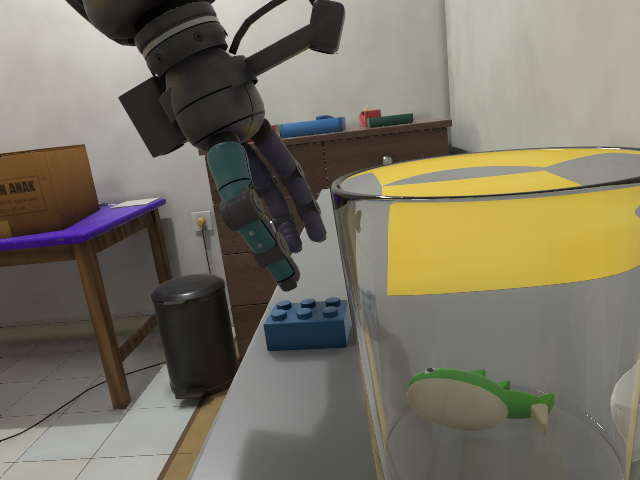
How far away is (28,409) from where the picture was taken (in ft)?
5.57

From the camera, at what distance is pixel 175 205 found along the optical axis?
2076 millimetres

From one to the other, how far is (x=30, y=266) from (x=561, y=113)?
7.327ft

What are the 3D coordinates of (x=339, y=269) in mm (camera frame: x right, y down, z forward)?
(14, 22, 355)

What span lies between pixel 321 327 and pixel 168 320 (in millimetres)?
1451

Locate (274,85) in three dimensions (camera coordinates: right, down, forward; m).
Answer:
(-0.181, -0.616, 1.920)

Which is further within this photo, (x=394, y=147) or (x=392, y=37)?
(x=392, y=37)

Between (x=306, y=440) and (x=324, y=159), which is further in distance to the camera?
(x=324, y=159)

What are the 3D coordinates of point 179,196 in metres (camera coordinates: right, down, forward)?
(-0.602, -0.186, 2.065)

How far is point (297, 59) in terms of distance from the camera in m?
1.89

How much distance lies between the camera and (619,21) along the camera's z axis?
653mm

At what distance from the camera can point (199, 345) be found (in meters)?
1.60

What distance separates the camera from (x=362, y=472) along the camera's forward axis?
15.2cm

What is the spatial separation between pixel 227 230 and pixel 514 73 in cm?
97.8

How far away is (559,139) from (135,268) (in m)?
1.83

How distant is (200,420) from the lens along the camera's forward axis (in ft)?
4.96

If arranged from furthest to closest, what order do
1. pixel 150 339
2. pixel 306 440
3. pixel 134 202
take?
1. pixel 150 339
2. pixel 134 202
3. pixel 306 440

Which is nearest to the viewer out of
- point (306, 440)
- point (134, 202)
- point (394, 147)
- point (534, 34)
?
point (306, 440)

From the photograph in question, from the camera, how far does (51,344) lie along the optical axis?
2.24 m

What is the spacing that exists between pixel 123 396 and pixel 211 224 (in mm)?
774

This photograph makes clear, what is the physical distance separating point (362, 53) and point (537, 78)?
102.3cm

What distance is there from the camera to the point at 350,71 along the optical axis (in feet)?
6.19

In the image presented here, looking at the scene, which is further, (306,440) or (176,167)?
(176,167)
